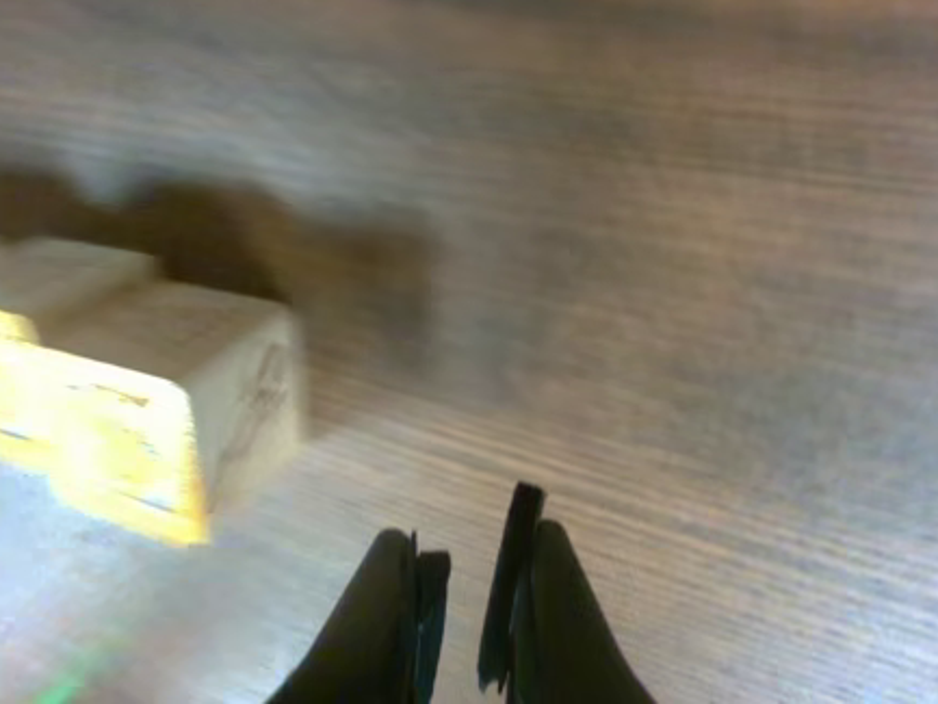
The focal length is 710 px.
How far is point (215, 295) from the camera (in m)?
0.124
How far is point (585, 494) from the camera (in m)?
0.109
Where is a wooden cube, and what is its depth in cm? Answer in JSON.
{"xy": [178, 425], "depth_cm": 10.0}
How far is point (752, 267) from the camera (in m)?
0.087
